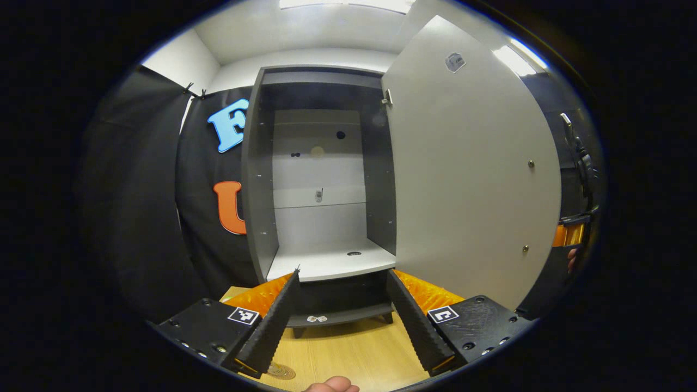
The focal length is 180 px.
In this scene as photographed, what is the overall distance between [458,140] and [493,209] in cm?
13.3

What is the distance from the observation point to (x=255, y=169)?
0.360 m

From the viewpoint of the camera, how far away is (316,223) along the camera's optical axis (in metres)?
0.625

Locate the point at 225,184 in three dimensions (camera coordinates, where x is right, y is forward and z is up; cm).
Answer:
(-58.2, 68.6, 7.3)

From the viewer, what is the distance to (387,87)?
0.392 metres

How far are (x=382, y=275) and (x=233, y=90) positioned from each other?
51.57 inches

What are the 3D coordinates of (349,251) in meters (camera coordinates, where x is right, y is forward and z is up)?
(0.008, 0.530, -0.193)

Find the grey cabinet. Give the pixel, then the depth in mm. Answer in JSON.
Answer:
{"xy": [261, 179], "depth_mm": 418}

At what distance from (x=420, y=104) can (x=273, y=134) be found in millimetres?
506

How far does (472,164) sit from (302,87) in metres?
0.479

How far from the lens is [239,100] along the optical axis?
0.695 meters

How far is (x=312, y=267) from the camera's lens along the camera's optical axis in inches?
16.22

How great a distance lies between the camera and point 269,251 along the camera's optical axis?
424 millimetres

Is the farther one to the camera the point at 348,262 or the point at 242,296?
the point at 348,262

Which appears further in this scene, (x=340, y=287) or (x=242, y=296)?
(x=340, y=287)

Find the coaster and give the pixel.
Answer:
(281, 373)

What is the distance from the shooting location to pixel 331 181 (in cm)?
63.6

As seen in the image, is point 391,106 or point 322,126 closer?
point 391,106

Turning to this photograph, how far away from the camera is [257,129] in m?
0.353
